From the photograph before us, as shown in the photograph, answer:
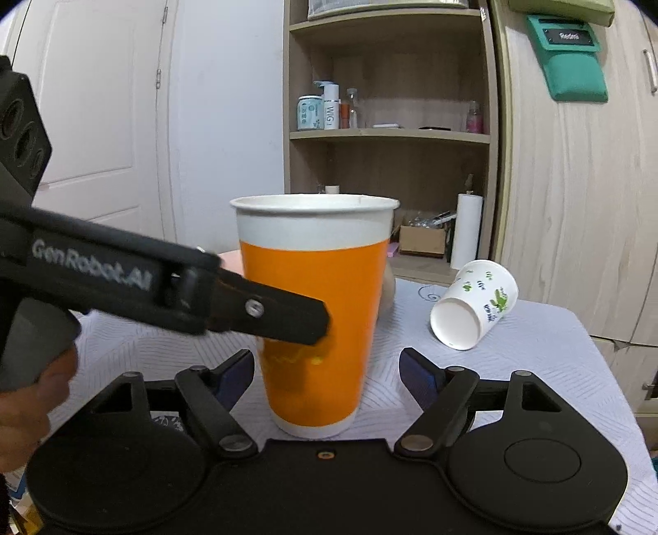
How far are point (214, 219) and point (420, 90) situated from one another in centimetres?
102.2

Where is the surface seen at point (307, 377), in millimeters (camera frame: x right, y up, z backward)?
(-8, -45, -143)

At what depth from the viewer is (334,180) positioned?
93.0cm

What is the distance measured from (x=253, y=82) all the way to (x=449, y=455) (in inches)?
51.85

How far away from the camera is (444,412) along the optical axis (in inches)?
2.66

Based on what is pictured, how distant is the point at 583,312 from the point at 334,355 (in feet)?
2.007

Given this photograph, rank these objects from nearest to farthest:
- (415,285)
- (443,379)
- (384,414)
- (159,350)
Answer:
(443,379)
(384,414)
(159,350)
(415,285)

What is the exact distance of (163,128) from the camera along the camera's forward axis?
1164 mm

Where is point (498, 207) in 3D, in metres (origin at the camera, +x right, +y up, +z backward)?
(0.352, 0.156, -0.538)

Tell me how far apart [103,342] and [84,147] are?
113.8 centimetres

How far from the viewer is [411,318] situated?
1.013 ft

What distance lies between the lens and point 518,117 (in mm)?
406

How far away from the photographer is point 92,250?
0.052 metres

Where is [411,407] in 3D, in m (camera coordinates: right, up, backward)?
(0.060, -0.085, -0.195)

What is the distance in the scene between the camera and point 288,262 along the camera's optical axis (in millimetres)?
108

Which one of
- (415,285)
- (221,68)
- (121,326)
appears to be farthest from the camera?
(221,68)

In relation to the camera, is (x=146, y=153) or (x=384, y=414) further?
(x=146, y=153)

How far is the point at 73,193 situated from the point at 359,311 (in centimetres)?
131.1

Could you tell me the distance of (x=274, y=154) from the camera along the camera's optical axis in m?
1.100

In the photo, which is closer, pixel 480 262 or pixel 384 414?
pixel 384 414

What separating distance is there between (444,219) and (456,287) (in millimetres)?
585

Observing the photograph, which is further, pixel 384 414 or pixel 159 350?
pixel 159 350

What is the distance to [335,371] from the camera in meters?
0.143
